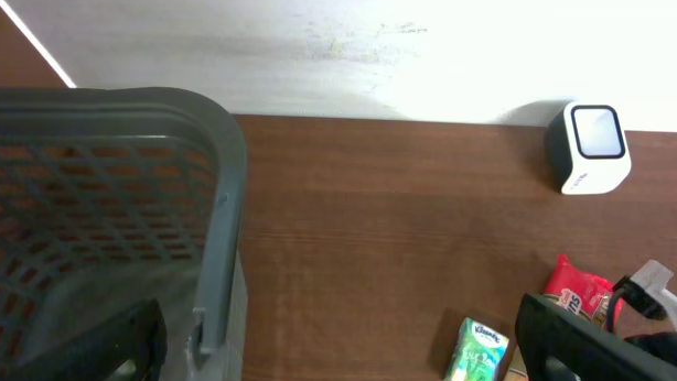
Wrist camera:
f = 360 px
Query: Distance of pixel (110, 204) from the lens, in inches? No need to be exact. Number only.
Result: 13
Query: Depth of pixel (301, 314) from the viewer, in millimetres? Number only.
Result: 449
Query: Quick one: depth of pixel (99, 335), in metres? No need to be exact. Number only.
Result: 0.07
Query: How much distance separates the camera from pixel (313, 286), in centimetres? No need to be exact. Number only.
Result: 47
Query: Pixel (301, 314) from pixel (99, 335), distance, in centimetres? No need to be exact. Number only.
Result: 40
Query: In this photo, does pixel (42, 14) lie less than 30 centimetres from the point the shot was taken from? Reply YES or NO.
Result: NO
